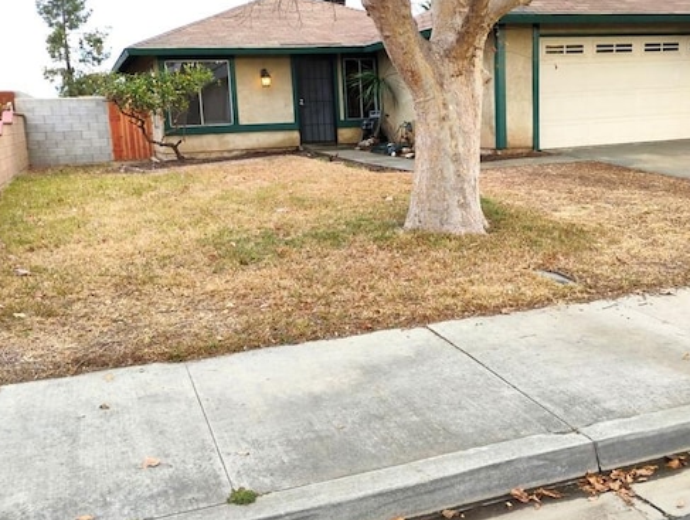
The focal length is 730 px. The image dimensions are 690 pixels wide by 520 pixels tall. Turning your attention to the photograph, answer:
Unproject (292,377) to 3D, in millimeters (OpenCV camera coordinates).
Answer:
(-310, 698, 4362)

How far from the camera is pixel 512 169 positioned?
1311 centimetres

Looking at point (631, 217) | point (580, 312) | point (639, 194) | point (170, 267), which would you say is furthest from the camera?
point (639, 194)

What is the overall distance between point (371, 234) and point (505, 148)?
863 centimetres

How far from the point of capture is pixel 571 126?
53.3ft

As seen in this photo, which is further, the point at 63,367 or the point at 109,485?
the point at 63,367

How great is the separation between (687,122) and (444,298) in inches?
565

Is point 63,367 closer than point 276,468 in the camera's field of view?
No

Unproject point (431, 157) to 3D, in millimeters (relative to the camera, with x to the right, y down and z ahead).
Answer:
(901, -1063, 7533)

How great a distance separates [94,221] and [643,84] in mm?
13072

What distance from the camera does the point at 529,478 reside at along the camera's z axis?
336 cm

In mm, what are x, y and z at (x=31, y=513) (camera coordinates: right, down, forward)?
(-1278, 1035, 3061)

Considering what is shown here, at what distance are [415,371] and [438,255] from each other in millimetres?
2553

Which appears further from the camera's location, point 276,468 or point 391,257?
point 391,257

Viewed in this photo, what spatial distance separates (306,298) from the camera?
5.76 meters

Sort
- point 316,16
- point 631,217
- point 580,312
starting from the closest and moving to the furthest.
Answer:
1. point 580,312
2. point 631,217
3. point 316,16

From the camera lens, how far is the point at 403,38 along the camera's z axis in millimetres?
6995

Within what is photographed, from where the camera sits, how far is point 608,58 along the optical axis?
16.2 meters

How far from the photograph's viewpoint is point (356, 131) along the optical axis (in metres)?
19.9

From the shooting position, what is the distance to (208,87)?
18.2 m

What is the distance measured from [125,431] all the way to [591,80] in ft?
49.0

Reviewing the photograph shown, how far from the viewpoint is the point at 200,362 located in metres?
4.64

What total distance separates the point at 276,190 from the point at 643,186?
220 inches
